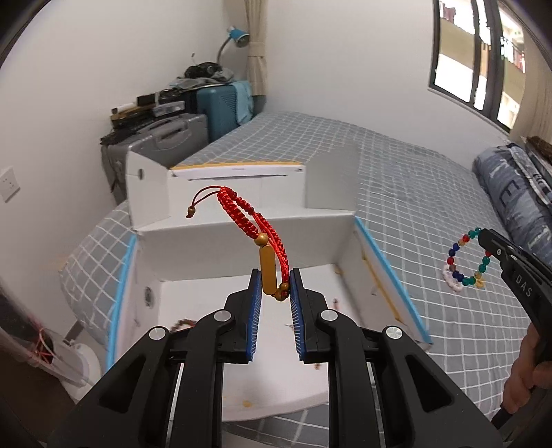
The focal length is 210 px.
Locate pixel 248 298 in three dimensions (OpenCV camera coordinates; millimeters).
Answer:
(-11, 32, 90)

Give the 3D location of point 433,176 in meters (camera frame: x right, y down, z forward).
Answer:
(0.777, -0.245, 0.807)

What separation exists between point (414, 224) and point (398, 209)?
0.078m

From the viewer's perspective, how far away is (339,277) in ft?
1.229

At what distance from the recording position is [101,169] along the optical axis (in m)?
0.650

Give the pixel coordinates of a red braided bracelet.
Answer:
(257, 224)

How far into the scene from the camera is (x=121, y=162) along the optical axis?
0.579 metres

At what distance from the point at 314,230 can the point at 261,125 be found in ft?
2.899

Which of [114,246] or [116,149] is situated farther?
[116,149]

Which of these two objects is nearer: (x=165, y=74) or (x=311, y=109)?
(x=165, y=74)

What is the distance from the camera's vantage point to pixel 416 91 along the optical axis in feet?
2.646

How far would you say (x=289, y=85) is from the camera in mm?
1081

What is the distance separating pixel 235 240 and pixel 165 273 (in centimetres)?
14.1

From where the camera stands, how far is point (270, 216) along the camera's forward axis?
0.299 meters

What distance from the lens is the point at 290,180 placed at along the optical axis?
531 millimetres

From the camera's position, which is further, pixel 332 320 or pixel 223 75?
pixel 223 75

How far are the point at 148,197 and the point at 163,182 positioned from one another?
4.47 inches

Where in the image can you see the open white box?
(241,237)

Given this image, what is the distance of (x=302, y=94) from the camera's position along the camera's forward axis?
1093 mm
